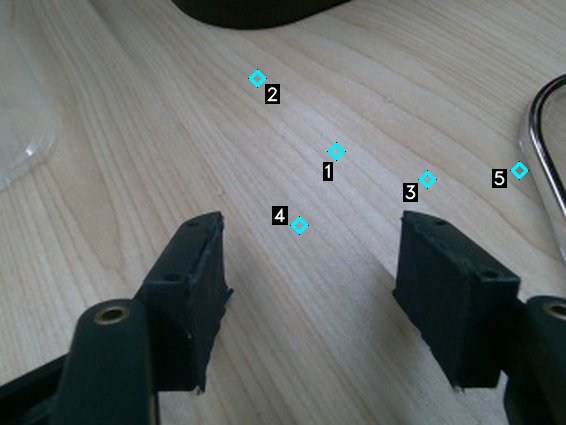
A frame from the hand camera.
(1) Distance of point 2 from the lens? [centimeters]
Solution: 15.4 cm
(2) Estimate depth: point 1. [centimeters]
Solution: 13.4 cm
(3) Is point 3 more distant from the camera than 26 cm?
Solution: no
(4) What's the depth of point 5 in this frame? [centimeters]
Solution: 13.0 cm
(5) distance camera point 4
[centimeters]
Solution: 11.8 cm
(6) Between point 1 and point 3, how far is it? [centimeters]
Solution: 3.1 cm
